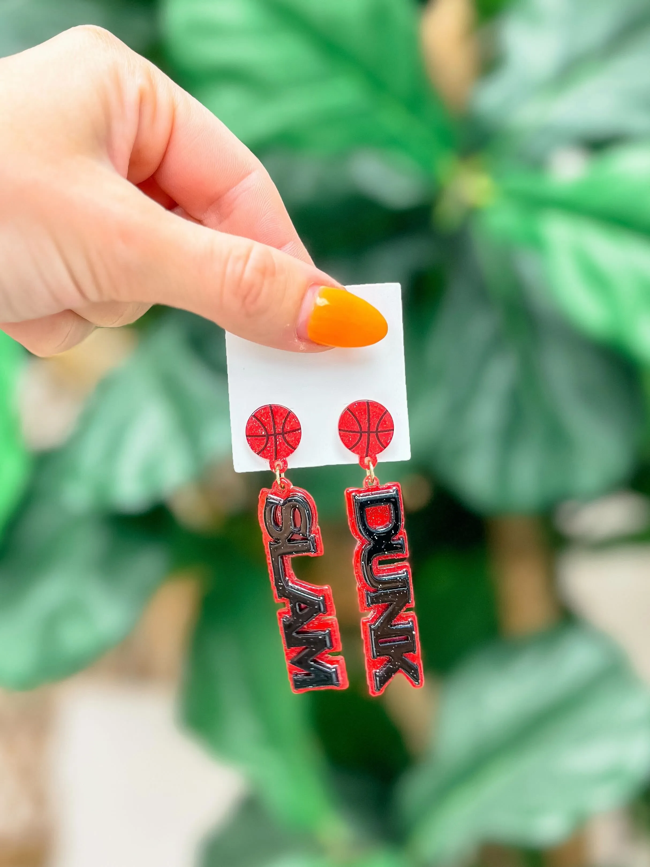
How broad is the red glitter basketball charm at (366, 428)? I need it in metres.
0.015
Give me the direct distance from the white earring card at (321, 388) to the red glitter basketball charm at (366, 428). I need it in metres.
0.016
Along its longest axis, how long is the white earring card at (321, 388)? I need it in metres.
0.049
